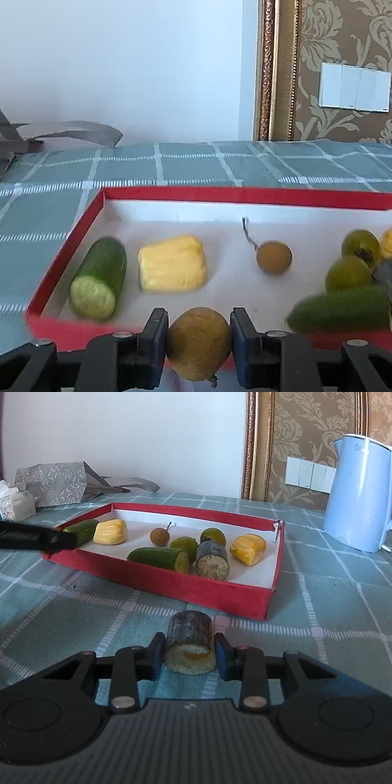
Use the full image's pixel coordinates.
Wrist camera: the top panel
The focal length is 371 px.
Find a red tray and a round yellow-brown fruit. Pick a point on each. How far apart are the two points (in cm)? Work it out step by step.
Red tray: pixel (252, 195), depth: about 35.0 cm
Round yellow-brown fruit: pixel (198, 342), depth: about 12.8 cm
Offset in the image plane: about 8.9 cm
Depth offset = 35.0 - 12.8 = 22.2 cm
Distance = sqrt(offset in the image plane^2 + depth offset^2) = sqrt(8.9^2 + 22.2^2) = 23.9 cm
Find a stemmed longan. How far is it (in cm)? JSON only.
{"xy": [273, 257], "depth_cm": 27.4}
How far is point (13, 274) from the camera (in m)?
0.276
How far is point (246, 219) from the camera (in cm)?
35.2
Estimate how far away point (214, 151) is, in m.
0.553
